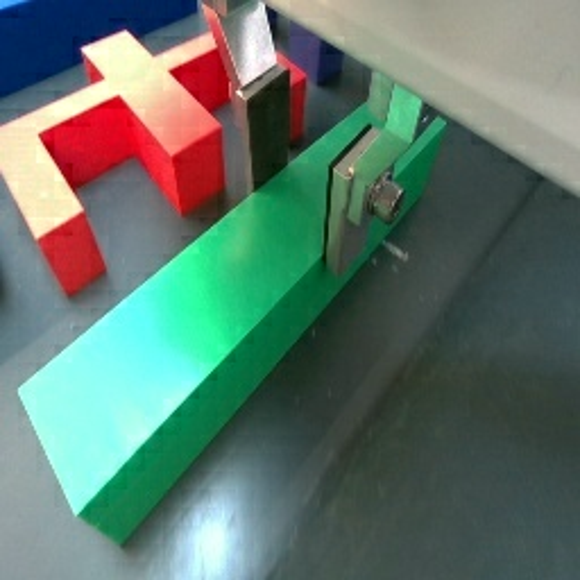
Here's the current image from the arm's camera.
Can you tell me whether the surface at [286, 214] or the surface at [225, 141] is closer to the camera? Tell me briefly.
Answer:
the surface at [286, 214]
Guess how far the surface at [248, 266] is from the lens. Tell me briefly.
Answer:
Looks like 5.5 inches.
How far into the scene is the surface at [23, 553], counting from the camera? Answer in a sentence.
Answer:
That's 4.6 inches.
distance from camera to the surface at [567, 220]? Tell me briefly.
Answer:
6.6 inches or so.
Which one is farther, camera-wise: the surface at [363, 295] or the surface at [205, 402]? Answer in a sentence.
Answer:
That's the surface at [363, 295].
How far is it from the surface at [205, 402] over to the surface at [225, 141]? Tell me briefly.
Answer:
Somewhere around 5.6 inches.
